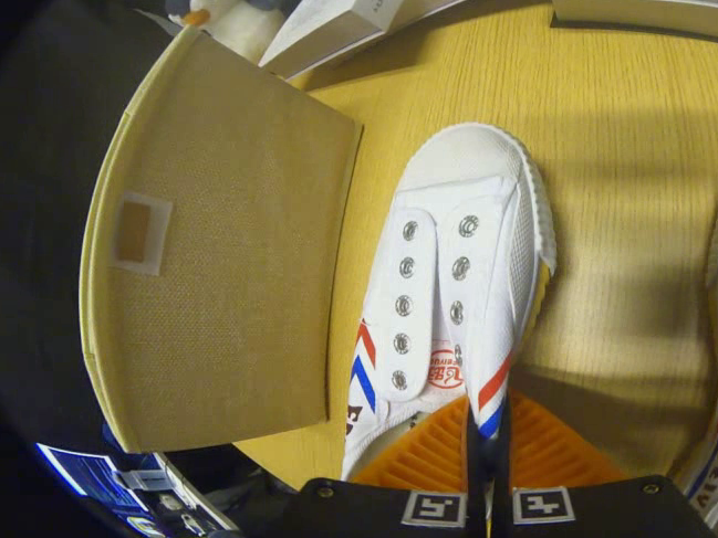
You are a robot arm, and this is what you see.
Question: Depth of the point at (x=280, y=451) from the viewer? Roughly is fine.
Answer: 0.32 meters

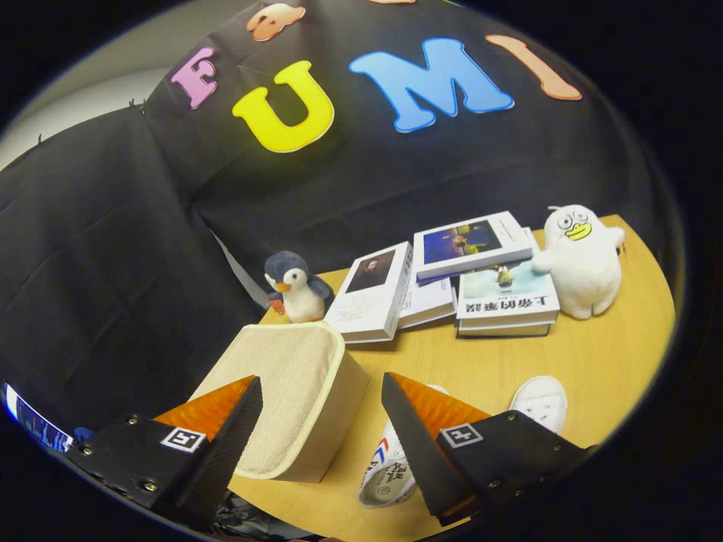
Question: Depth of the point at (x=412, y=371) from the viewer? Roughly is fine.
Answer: 0.37 meters

